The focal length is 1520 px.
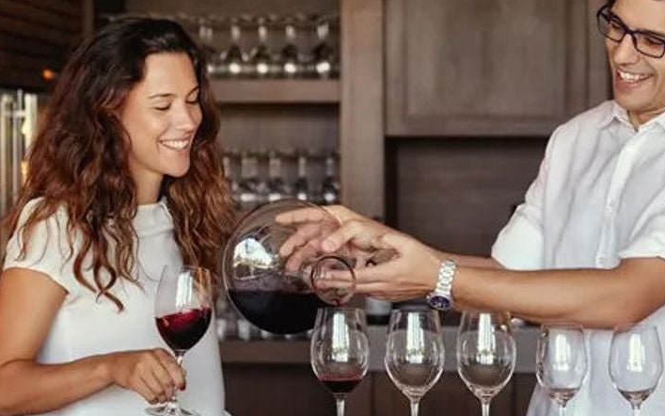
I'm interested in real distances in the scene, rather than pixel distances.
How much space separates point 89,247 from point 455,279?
0.57 meters

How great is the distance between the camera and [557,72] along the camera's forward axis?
4.47 m

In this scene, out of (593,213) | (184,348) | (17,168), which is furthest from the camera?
(17,168)

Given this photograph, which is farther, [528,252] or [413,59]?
[413,59]

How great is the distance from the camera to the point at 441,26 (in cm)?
451

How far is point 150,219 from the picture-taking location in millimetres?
2538

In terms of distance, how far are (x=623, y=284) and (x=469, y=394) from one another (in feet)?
6.04

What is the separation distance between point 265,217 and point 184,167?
13.7 inches

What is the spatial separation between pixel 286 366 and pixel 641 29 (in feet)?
8.55

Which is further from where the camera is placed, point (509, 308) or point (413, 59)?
point (413, 59)

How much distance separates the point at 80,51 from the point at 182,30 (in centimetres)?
17

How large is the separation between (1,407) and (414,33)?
2.49 metres

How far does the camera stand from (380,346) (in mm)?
3858

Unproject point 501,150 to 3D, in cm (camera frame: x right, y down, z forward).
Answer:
(55, -19, 488)

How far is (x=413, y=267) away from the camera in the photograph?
224 centimetres

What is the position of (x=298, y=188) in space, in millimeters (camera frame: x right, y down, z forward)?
(-103, -59, 4609)

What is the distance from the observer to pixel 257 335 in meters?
4.49

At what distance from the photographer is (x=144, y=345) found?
2399 mm

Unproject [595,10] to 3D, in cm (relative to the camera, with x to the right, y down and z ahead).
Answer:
(76, -57, 434)

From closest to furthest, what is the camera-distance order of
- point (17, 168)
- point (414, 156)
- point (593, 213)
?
point (593, 213) < point (17, 168) < point (414, 156)

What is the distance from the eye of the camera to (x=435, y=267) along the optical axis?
224cm

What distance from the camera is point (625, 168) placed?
2.56 metres

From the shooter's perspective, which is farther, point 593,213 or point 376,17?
point 376,17
